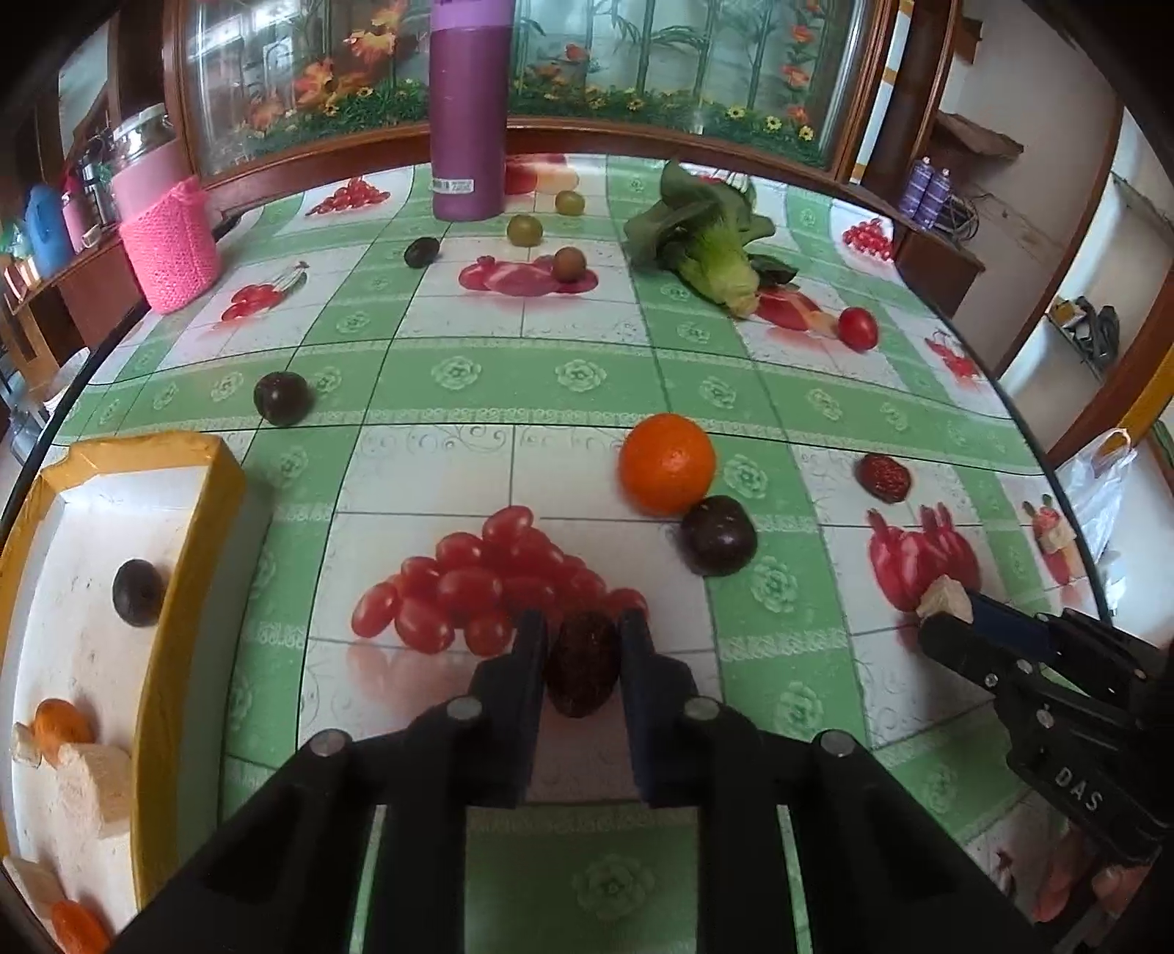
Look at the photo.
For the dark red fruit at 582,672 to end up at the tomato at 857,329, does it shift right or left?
Right
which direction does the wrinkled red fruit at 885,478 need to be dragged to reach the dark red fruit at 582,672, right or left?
Left
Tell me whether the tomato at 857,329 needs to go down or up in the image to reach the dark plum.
Down
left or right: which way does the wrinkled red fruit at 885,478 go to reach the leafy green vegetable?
Left
